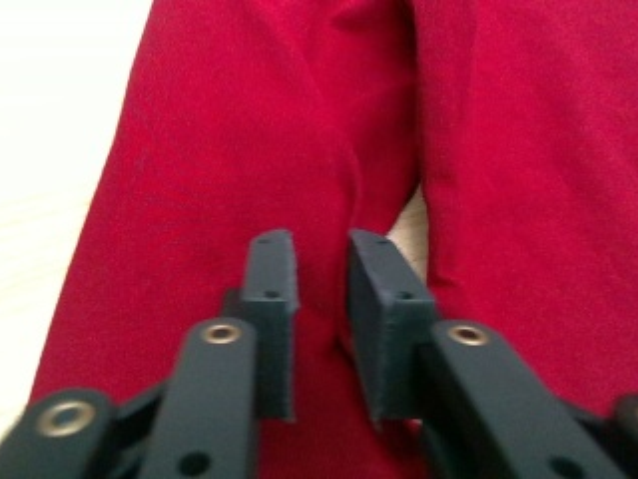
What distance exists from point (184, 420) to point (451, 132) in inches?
4.34

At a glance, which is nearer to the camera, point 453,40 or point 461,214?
point 461,214

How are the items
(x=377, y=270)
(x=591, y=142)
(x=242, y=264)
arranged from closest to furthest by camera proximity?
(x=377, y=270) → (x=242, y=264) → (x=591, y=142)

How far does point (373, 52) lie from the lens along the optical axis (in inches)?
6.48

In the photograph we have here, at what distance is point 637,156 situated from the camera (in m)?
0.131

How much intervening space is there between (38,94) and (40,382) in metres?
0.111

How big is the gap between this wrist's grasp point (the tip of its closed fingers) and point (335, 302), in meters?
0.015

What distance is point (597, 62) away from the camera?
15.7 centimetres

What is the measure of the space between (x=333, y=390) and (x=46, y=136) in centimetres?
12.9

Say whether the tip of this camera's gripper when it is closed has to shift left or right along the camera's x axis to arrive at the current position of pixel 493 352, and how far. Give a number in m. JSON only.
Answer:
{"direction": "right", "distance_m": 0.026}

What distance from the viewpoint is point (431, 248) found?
0.114 m

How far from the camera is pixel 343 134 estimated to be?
0.443 ft

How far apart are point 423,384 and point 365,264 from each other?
24 millimetres

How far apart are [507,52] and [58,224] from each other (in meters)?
0.167

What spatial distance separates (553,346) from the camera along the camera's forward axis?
101 mm

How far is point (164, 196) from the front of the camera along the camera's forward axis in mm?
122

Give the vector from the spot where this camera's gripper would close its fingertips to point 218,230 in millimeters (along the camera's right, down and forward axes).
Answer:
(-28, -10, 3)

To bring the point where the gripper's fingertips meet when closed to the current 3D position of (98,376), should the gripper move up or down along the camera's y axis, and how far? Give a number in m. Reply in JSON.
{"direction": "down", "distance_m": 0.022}

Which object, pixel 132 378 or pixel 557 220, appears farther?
pixel 557 220

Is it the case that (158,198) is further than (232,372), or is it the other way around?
(158,198)

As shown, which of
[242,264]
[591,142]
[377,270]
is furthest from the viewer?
[591,142]

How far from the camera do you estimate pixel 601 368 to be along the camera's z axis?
0.099 metres

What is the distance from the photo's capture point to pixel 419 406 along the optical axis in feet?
0.251

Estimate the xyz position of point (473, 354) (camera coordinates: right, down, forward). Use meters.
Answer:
(0.023, 0.017, 0.066)

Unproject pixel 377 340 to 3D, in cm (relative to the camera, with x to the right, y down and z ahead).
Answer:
(1.0, 1.8, 7.7)

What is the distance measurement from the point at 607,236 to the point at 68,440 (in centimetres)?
12.4

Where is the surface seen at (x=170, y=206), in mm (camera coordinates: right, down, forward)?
(-42, -9, 120)
